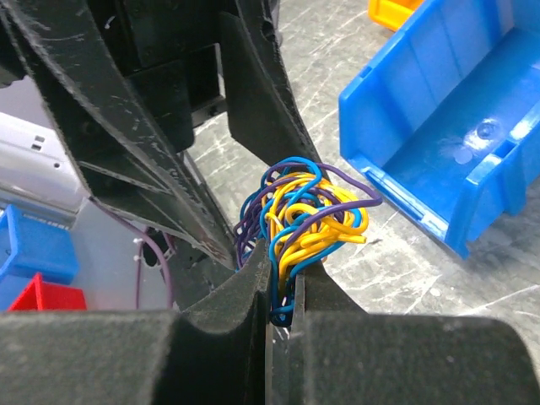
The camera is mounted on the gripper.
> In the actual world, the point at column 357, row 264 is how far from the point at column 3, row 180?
About 66.5 cm
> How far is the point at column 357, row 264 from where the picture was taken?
About 37.6 cm
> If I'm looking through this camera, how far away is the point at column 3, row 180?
About 70.2 cm
